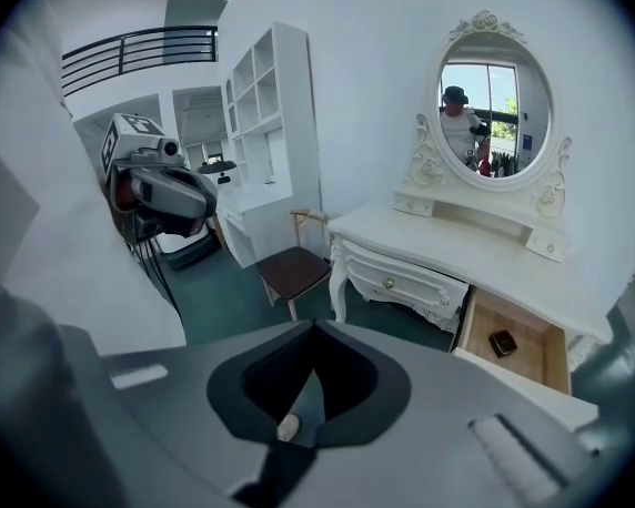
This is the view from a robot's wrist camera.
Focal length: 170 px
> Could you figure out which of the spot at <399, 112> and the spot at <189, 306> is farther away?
the spot at <189, 306>
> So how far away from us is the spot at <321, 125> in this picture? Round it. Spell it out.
ninety-five centimetres
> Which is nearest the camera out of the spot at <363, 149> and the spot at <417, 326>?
the spot at <363, 149>
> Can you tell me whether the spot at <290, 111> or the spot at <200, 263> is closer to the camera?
the spot at <290, 111>
